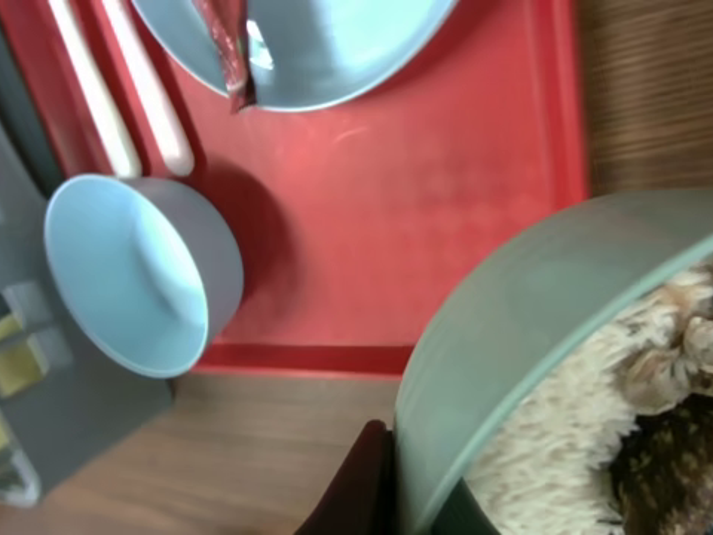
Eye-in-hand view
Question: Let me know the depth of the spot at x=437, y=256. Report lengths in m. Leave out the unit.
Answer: 0.237

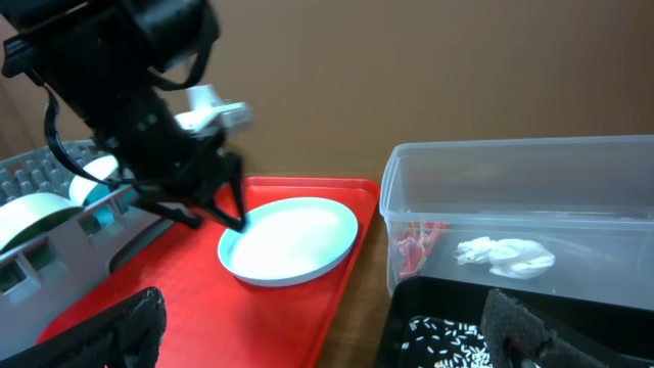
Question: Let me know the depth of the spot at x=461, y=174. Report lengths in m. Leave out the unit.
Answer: 0.427

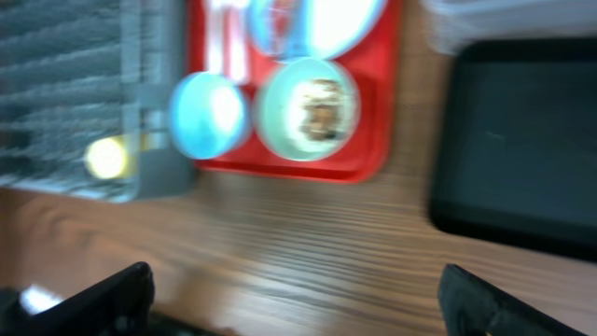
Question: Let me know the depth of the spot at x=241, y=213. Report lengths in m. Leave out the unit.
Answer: 0.454

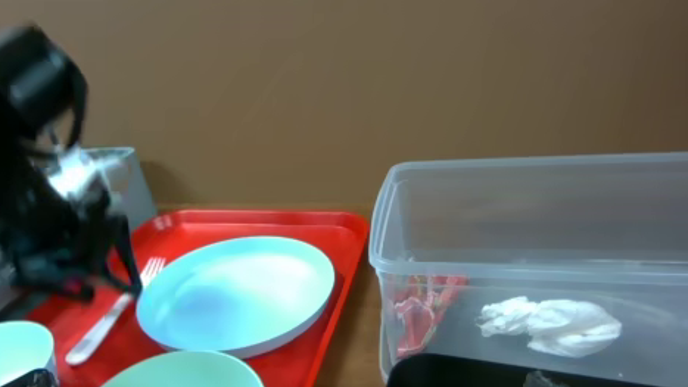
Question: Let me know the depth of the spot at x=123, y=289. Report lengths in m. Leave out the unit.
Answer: 0.381

